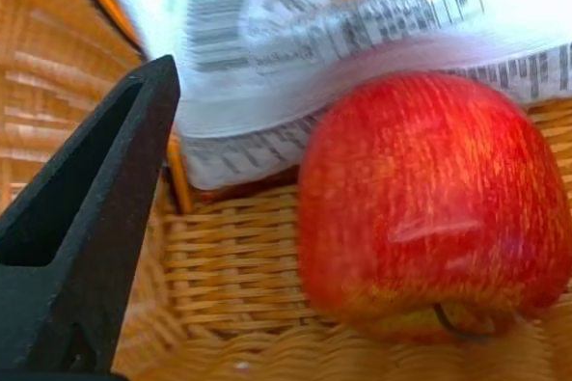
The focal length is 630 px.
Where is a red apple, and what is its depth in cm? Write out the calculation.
Location: (433, 205)
Edge pixels: (300, 207), (567, 207)
Span in the image = 567 − 300 = 267 px
Real span ≈ 7.3 cm
Distance from the camera = focal length × real span ÷ span in the image = 630 × 7.3 ÷ 267 = 17.2 cm
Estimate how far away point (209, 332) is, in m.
0.246
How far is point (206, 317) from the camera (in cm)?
24.8
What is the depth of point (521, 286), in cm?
16.1
